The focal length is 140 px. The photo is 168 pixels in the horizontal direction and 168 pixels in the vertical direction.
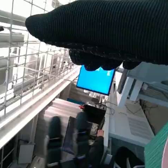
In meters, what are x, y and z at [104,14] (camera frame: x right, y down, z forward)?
(0.009, -0.031, 0.062)

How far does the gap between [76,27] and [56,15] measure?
13mm

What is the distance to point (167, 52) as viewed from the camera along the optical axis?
56 millimetres

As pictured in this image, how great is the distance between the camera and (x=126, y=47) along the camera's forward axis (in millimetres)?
63

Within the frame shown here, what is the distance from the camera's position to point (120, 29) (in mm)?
61

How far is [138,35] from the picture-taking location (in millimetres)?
59

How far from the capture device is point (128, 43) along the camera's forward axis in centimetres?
6.2

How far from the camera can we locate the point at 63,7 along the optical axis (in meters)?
0.072

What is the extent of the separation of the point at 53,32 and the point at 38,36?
11 millimetres

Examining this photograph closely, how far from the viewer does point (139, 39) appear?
0.059 meters

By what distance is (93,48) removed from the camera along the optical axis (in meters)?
0.072

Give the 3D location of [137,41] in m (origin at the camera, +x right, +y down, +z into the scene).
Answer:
(0.023, -0.018, 0.060)

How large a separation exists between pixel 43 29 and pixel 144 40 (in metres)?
0.052

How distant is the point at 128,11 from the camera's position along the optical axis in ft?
0.193

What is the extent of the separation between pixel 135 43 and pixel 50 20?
0.045 metres

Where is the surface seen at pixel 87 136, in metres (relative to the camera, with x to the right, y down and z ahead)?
(0.006, 0.078, 0.211)
